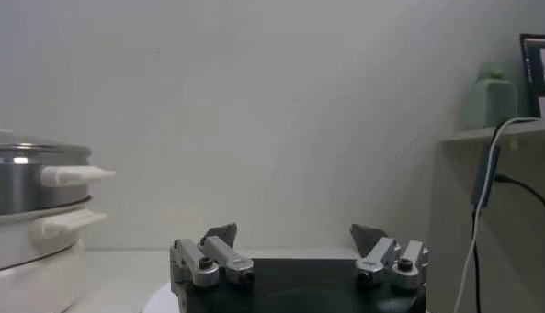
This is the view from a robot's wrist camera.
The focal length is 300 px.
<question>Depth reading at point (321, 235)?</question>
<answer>About 29.7 inches from the camera.</answer>
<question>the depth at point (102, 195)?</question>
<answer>Maybe 27.6 inches.</answer>
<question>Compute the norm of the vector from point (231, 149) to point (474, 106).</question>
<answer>I'd say 25.4 inches.</answer>
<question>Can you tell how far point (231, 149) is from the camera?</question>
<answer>I'd say 28.8 inches.</answer>
